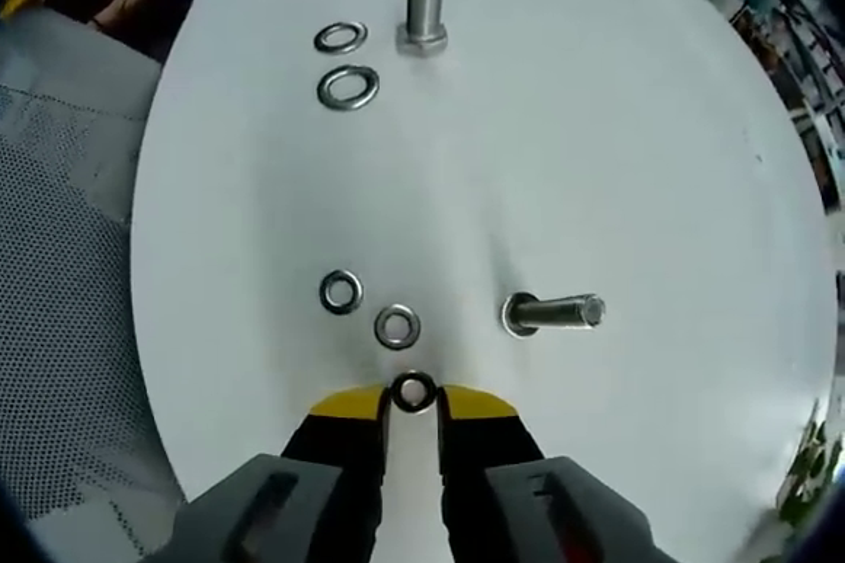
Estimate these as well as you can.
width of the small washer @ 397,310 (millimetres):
20
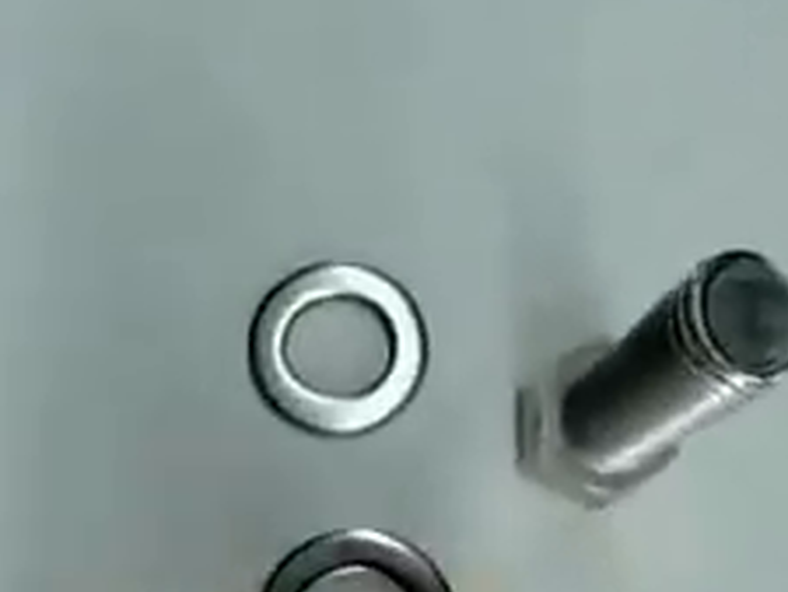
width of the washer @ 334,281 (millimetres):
36
